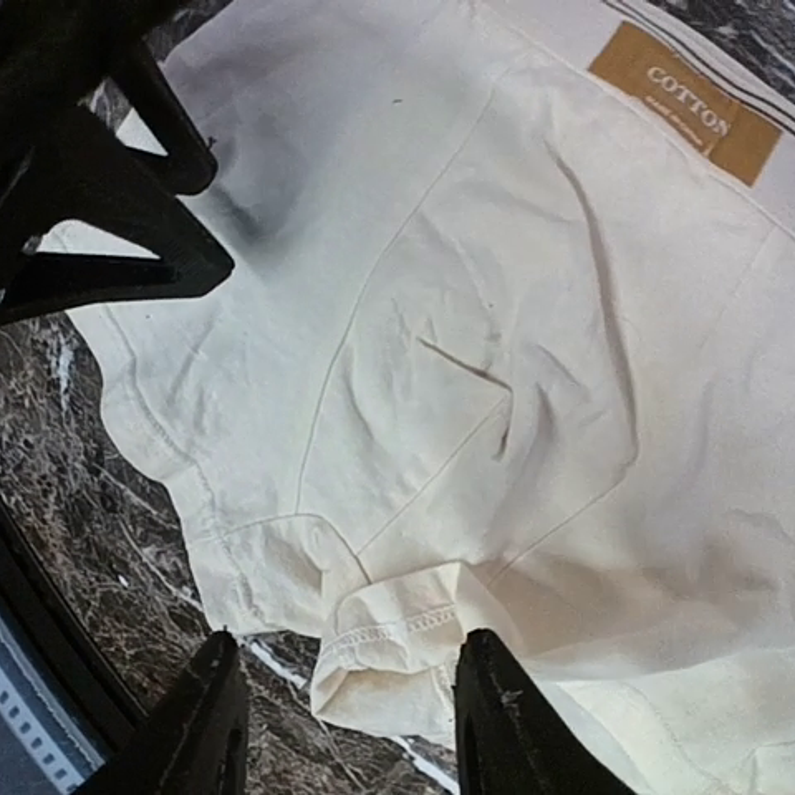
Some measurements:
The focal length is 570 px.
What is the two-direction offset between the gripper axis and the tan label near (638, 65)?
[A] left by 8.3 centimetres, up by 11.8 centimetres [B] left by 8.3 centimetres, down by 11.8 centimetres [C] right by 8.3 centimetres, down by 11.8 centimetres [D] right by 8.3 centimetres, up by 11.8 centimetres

D

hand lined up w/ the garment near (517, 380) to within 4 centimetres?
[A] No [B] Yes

A

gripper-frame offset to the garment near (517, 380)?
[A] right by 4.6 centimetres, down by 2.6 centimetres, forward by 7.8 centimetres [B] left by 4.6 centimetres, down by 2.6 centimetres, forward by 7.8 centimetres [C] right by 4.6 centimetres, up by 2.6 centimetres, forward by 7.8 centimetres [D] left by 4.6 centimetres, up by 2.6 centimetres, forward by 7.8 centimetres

C

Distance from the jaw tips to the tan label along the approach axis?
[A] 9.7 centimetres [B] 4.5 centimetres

A

